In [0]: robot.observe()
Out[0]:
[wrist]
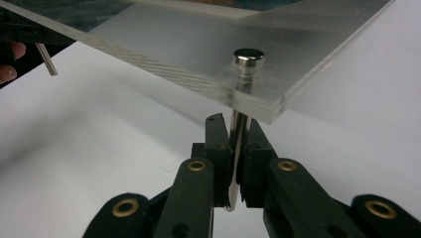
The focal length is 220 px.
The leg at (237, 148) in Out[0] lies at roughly 0.08 m from the camera.
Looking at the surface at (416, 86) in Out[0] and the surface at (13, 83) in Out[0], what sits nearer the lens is the surface at (416, 86) in Out[0].
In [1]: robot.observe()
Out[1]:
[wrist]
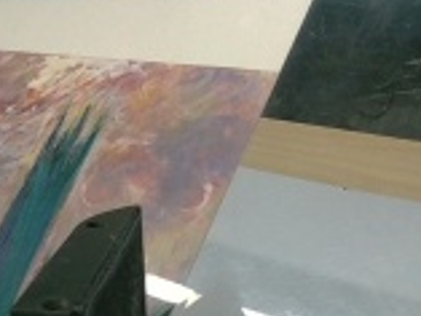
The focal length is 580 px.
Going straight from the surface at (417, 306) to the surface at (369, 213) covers 0.03 m.
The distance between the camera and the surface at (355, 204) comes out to 0.14 m.
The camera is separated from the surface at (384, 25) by 0.17 m.
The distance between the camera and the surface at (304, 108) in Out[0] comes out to 0.18 m.
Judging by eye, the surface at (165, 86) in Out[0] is 0.26 m from the camera.
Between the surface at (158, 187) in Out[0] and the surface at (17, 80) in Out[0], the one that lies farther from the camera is the surface at (17, 80) in Out[0].
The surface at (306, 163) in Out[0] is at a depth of 0.15 m.
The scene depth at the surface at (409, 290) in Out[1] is 0.11 m.
